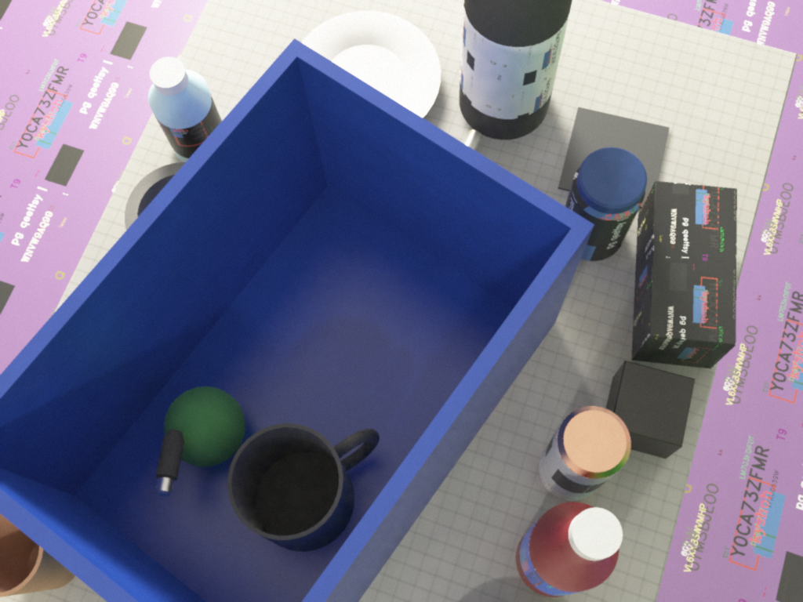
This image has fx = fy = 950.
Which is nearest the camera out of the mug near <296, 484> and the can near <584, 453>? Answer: The can
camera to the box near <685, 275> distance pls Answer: Approximately 0.789 metres
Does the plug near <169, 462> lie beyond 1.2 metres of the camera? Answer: No
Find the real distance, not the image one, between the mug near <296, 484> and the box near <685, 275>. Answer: Approximately 0.370 metres
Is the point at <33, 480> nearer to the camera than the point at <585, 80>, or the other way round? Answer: The point at <33, 480>
